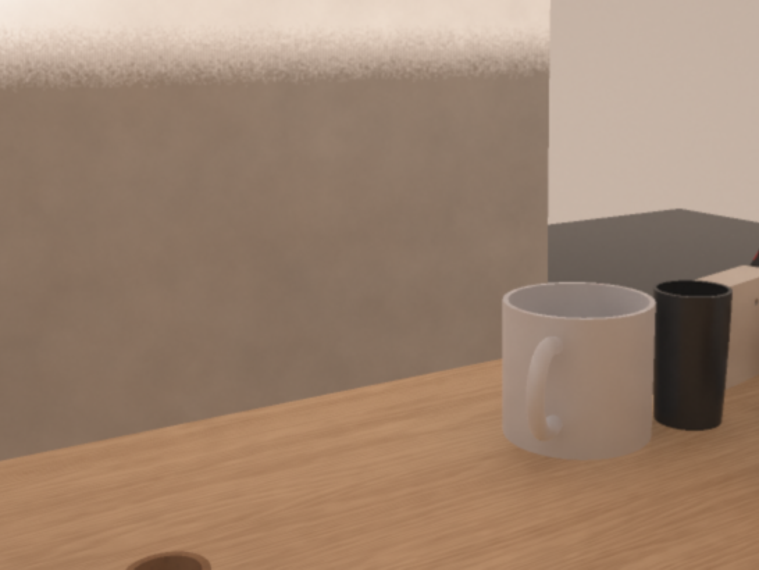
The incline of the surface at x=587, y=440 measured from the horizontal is 90 degrees.
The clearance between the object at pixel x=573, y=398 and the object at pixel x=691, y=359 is 6 millimetres.
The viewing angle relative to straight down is 77 degrees.
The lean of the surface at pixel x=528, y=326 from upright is 0 degrees.
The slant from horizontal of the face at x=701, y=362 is 88 degrees.
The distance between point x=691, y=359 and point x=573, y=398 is 84 millimetres.
